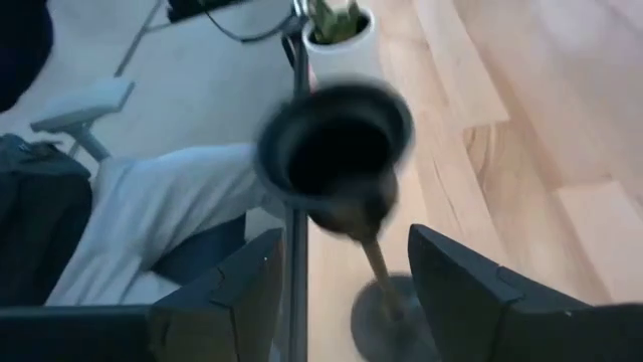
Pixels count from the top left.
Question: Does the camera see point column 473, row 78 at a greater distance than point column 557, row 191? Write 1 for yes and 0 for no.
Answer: 1

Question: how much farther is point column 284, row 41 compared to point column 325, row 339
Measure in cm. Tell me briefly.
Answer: Point column 284, row 41 is farther by 24.7 cm.

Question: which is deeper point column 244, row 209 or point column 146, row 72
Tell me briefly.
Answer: It would be point column 146, row 72.

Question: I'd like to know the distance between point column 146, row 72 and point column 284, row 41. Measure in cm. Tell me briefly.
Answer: Approximately 231.0 cm.

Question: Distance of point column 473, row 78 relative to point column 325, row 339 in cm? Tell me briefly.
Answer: Approximately 29.1 cm.

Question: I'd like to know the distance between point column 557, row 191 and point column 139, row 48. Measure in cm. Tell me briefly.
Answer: Best guess: 310.5 cm.

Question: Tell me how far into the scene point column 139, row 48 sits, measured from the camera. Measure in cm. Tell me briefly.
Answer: Approximately 263.8 cm.

